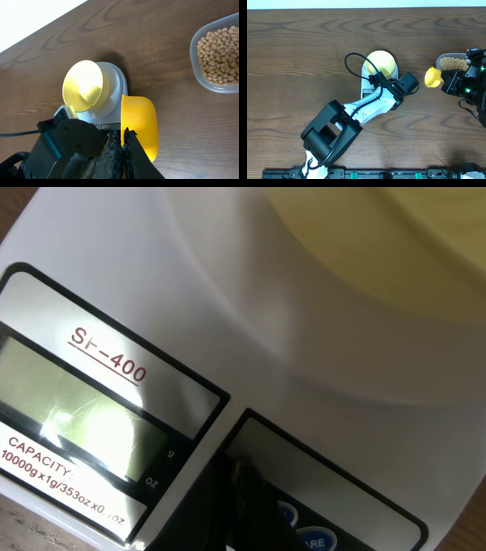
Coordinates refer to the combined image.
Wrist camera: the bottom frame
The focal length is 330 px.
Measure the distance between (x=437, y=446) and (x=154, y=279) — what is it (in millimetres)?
93

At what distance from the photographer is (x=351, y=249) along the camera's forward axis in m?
0.08

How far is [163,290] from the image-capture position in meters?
0.09

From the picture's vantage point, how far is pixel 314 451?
3.72 inches

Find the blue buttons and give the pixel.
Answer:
(288,518)

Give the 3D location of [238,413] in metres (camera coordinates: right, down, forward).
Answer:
(-0.001, 0.012, 0.092)

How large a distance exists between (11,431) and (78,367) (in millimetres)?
27

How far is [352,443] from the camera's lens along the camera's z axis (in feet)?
0.31

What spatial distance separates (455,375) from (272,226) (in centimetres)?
6.1

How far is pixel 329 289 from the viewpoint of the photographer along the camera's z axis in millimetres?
82

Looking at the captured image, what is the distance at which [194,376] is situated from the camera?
0.09 meters

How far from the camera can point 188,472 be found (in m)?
0.09

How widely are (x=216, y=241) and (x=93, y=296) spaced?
36 mm

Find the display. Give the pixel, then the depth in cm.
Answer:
(78, 405), 8.9 cm

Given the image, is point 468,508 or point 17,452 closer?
point 17,452

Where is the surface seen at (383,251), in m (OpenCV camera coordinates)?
(0.035, -0.029, 0.082)

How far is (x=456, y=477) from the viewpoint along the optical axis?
9.9 cm
